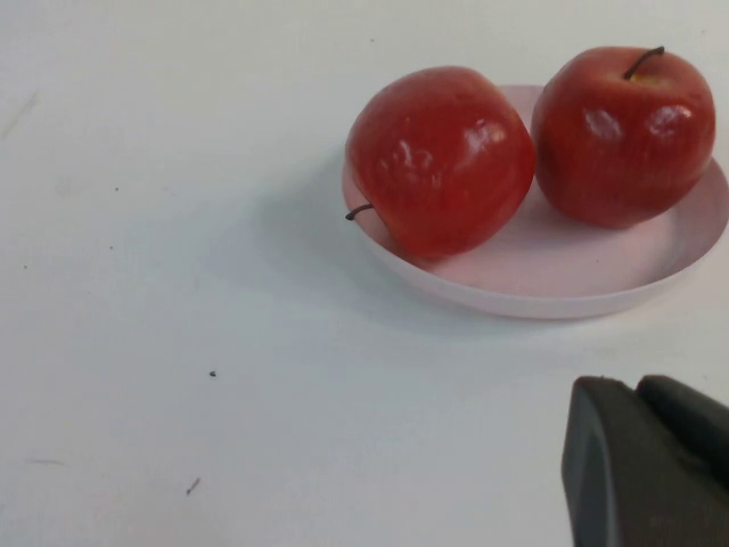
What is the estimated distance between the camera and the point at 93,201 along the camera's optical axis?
0.39 metres

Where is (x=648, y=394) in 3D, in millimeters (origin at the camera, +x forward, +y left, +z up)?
(103, -43, -17)

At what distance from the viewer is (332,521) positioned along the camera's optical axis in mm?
235

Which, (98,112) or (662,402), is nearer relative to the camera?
(662,402)

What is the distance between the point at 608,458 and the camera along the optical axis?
8.4 centimetres

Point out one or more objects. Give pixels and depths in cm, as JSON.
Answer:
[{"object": "pink plate", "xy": [548, 290], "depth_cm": 30.7}]

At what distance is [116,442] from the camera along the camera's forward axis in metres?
0.27

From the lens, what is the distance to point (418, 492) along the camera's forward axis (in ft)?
0.79

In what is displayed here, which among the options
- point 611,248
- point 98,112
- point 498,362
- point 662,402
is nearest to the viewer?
point 662,402

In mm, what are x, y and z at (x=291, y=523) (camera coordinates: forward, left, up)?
(235, 24, -82)

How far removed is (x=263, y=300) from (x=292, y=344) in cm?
3.2

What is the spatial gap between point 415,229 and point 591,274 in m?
0.09

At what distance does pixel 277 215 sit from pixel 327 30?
236 mm

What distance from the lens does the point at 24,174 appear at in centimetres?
41.2

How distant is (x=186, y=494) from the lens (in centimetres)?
24.7

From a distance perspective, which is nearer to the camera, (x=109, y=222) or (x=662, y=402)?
(x=662, y=402)

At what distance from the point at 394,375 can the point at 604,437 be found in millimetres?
191

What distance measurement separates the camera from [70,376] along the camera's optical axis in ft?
0.96
